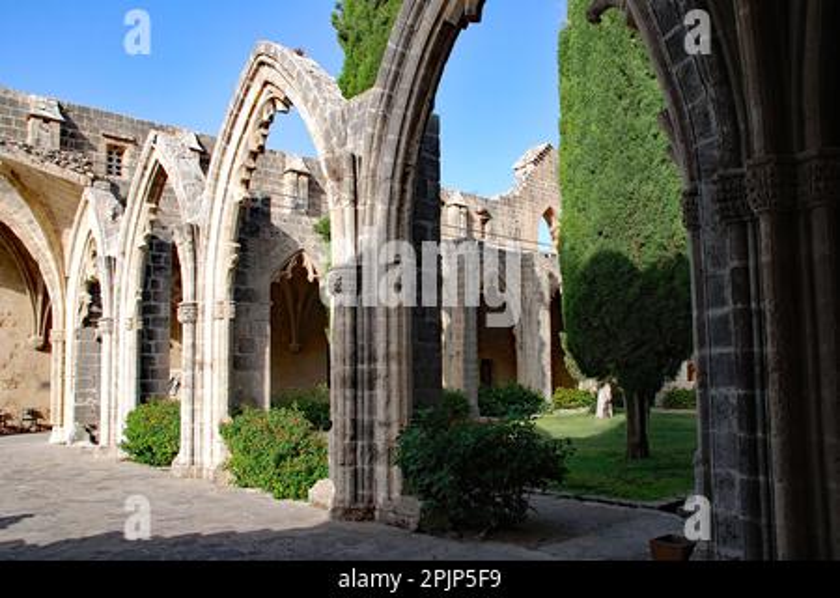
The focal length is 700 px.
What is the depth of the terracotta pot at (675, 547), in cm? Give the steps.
Endpoints: (649, 545), (695, 545)
True size: about 29.4 cm
Apparent size = 695 - 649 = 46 px
Depth = focal length * true size / apparent size = 700 * 29.4 / 46 = 447.4 cm
